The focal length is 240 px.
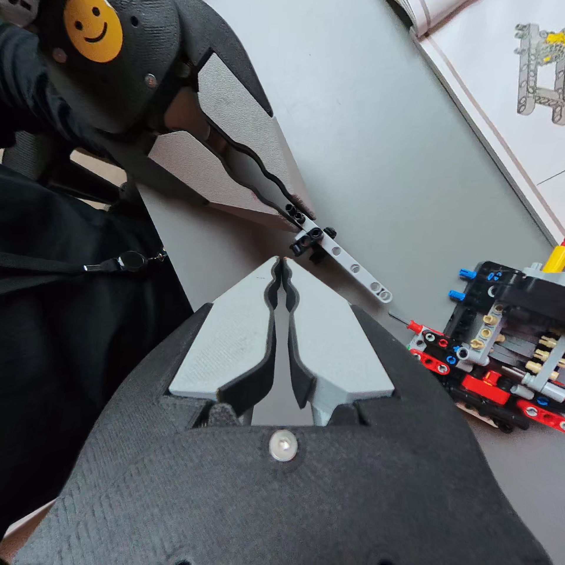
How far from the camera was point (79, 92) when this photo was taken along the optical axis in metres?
0.121

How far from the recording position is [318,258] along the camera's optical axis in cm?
19.5

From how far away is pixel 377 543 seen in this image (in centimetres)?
3.8

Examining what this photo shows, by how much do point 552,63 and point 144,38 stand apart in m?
0.230

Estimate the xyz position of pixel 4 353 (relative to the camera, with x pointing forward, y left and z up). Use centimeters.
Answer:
(20.2, 23.7, -6.1)

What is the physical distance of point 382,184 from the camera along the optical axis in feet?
0.598

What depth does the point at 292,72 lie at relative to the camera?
0.201 metres

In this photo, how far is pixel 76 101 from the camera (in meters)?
0.122

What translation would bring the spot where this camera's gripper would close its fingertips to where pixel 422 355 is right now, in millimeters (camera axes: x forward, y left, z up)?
(5, -93, -62)

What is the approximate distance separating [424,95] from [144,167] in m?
0.195

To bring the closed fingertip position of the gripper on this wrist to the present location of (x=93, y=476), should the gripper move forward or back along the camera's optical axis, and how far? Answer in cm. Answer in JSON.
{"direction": "back", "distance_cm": 10.5}

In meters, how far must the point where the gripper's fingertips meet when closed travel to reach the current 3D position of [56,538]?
0.132

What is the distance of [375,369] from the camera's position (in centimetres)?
7.1

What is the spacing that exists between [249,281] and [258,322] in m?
0.029

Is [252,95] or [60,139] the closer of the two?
[252,95]

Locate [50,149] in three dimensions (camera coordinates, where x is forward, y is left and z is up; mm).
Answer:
(342, 336, 192)

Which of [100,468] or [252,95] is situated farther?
[252,95]

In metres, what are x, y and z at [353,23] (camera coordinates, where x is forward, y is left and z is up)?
(0.182, -0.054, 0.198)

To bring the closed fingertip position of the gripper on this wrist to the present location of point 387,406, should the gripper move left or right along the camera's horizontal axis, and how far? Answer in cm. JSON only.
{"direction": "right", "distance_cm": 2.7}

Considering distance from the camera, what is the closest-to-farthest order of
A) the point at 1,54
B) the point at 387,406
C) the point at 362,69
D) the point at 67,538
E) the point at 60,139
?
1. the point at 67,538
2. the point at 387,406
3. the point at 362,69
4. the point at 1,54
5. the point at 60,139

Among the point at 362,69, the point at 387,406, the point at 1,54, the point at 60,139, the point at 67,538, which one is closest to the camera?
the point at 67,538

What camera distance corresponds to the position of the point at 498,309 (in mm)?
139

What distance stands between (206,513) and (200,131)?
193 mm

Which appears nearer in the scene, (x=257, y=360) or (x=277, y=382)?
(x=257, y=360)

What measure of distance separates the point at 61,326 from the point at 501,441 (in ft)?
1.278

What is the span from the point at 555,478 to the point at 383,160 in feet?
0.807

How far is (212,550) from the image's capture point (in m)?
0.037
